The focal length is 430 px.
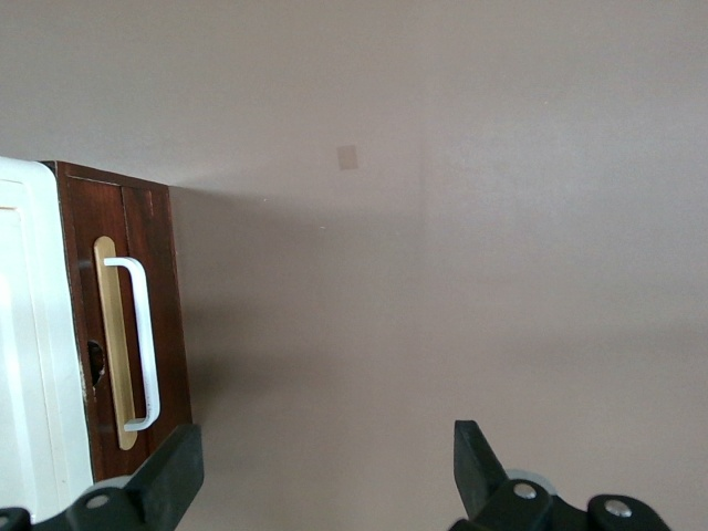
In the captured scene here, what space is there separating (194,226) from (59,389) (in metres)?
0.265

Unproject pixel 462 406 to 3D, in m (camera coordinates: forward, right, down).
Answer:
(0.581, 0.143, 0.183)

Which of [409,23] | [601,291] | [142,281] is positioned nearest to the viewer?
[142,281]

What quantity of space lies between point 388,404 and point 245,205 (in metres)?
0.325

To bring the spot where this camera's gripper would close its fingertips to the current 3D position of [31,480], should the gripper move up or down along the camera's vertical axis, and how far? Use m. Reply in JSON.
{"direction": "down", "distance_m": 0.096}

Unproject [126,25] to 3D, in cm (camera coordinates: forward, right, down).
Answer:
(52.2, -28.2, -30.1)

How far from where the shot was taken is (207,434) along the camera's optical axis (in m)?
0.586

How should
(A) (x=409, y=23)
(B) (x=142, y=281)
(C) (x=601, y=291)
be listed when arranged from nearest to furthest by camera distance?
(B) (x=142, y=281) < (A) (x=409, y=23) < (C) (x=601, y=291)

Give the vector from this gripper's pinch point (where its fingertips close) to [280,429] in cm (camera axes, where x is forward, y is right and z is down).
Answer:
(42.1, -9.3, 16.4)

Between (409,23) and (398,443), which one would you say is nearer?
(409,23)

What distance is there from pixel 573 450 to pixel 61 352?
0.618 m

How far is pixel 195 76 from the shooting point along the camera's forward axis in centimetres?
52.9

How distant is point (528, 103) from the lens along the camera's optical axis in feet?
1.748

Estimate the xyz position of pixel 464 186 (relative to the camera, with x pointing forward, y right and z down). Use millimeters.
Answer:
(545, 136, -108)

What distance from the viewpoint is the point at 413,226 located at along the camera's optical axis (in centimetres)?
55.1

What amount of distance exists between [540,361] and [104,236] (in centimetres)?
53.6

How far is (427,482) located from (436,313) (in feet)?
0.790

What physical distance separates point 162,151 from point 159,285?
173mm

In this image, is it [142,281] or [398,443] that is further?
[398,443]

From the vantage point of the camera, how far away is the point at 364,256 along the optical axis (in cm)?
55.6

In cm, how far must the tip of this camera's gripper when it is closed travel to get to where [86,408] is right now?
30.4

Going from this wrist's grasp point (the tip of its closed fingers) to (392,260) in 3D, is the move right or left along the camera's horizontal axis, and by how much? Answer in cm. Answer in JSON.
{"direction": "right", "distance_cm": 5.7}

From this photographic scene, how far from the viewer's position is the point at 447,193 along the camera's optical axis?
546 millimetres

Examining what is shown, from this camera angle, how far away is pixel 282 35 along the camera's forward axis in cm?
52.3

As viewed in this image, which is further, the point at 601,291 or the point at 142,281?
the point at 601,291

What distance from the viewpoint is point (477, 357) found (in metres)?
0.573

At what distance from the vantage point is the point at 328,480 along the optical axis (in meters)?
0.594
